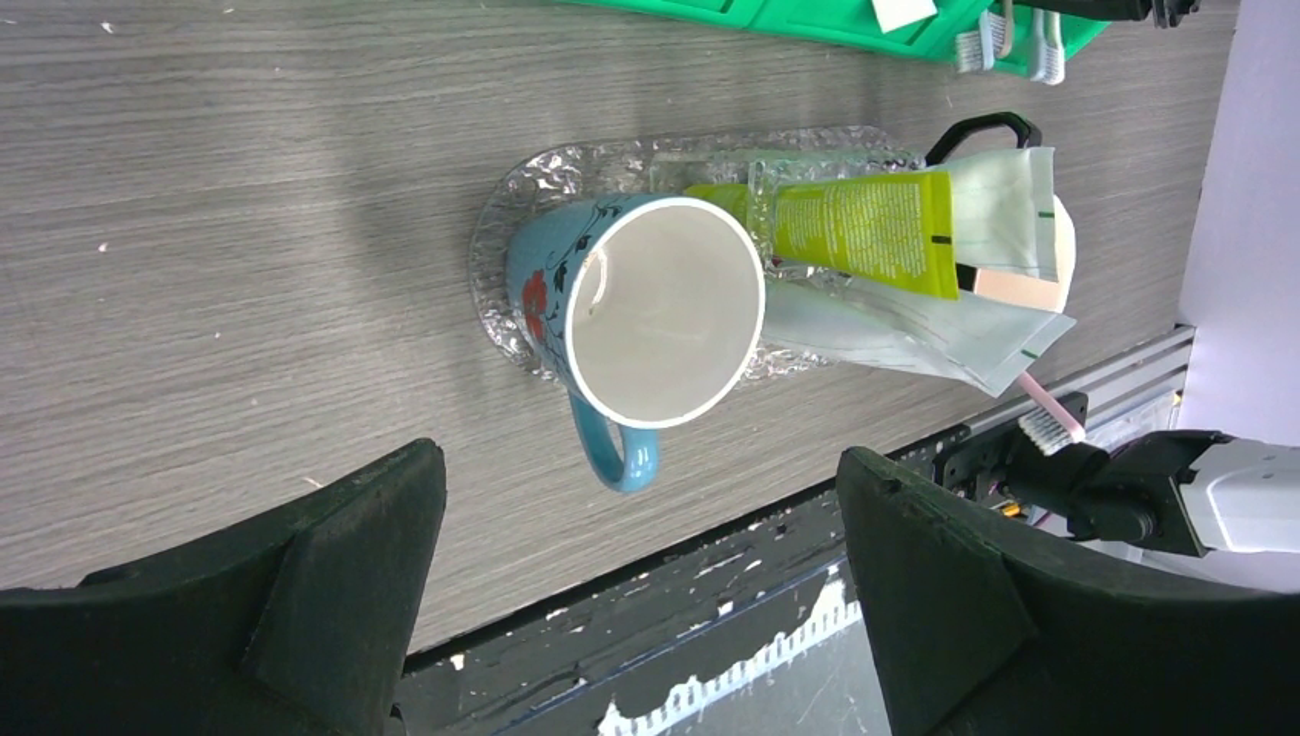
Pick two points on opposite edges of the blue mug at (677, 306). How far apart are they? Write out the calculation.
Actual size ≈ 8.5 cm
Edges: (553, 370), (759, 265)
Apparent size = √((759 - 553)² + (370 - 265)²) = 231 px
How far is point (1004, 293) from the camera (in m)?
0.297
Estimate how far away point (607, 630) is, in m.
0.397
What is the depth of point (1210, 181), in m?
0.636
